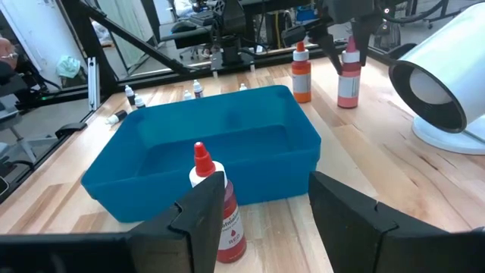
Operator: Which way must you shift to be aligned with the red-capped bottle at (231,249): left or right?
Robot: left
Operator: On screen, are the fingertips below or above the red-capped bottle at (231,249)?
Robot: Above
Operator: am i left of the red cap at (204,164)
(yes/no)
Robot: No
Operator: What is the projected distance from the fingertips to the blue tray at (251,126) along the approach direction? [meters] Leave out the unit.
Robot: 0.306
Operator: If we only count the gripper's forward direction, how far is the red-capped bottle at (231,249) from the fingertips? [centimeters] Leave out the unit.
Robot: 7.2
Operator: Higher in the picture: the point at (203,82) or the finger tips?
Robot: The point at (203,82)
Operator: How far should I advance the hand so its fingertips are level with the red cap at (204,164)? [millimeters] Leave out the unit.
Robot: 52
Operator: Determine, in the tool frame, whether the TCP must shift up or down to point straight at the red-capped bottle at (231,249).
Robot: down
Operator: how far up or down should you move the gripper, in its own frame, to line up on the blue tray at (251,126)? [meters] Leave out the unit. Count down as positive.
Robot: 0.074
